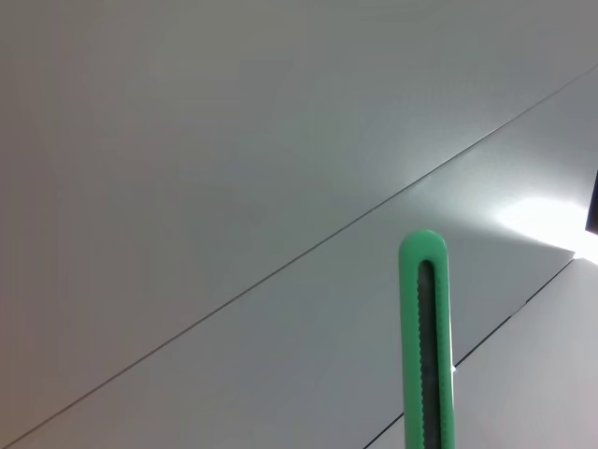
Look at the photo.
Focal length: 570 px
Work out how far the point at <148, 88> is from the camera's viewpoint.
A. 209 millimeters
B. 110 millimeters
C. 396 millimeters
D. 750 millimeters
C.
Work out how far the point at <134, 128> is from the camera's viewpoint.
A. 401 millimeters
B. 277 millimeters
A.
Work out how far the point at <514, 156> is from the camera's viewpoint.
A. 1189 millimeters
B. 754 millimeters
B.
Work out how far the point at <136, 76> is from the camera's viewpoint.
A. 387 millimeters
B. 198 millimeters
A.
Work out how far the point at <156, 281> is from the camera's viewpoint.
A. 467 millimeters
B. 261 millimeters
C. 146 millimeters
A.
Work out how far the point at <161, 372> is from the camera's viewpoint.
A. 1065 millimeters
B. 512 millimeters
B.
